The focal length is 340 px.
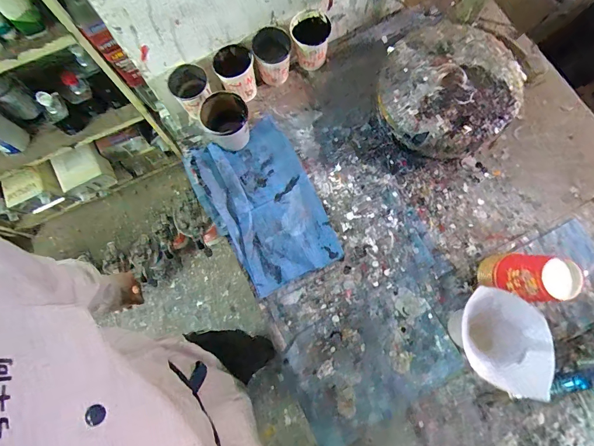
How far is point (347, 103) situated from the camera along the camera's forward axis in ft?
1.99

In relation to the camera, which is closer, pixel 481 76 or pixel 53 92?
pixel 481 76

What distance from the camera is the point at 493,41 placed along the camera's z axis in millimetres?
530

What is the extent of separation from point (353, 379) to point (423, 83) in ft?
1.54

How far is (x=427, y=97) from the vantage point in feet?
1.75

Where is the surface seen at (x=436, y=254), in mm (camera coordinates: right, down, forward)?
(224, 50, 552)

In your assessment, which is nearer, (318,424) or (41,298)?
(41,298)

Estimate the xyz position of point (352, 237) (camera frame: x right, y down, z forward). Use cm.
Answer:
(9.2, 2.5, 56.6)

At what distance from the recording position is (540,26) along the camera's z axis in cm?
79.8

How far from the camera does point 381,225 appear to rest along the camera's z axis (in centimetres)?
56.8

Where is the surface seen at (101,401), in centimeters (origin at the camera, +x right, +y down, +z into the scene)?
(-14.5, 13.2, 25.2)

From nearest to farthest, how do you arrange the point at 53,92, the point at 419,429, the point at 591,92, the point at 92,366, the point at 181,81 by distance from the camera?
the point at 92,366 → the point at 419,429 → the point at 181,81 → the point at 53,92 → the point at 591,92

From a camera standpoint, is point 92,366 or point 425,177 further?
point 425,177

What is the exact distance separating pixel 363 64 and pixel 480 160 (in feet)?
0.87

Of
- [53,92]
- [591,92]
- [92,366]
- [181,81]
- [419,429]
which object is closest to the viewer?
[92,366]

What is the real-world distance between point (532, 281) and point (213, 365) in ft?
1.50

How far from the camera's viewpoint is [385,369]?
0.52 meters

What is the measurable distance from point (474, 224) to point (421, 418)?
0.31m

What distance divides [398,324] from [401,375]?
0.07 m

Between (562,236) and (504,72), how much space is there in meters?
0.28

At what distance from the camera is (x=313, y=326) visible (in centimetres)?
53.3

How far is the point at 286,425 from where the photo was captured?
1241mm

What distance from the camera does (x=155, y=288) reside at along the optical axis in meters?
1.28
